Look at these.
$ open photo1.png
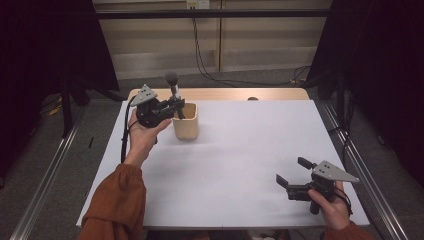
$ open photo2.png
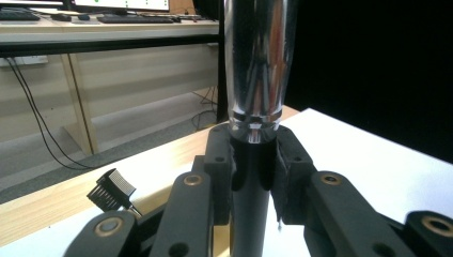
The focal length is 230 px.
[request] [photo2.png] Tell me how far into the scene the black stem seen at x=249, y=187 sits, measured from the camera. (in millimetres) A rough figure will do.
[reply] 92
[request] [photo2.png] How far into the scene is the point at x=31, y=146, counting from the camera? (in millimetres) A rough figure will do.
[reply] 1199
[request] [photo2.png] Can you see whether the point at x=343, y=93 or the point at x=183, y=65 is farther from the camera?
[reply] point at x=183, y=65
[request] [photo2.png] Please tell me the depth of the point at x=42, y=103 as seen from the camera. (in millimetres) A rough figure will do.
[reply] 1084
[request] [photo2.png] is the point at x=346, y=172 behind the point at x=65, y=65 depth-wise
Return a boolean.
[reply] False
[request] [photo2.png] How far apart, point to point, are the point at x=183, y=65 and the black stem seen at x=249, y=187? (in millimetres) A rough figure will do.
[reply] 1642
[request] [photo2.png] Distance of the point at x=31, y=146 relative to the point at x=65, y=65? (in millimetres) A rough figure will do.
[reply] 475
